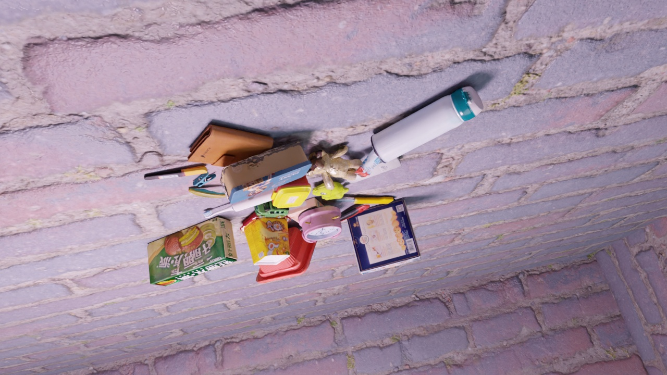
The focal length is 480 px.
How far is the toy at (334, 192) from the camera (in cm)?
119.4
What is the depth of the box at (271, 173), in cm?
94.4
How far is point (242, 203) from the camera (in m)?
1.140
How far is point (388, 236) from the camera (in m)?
1.375
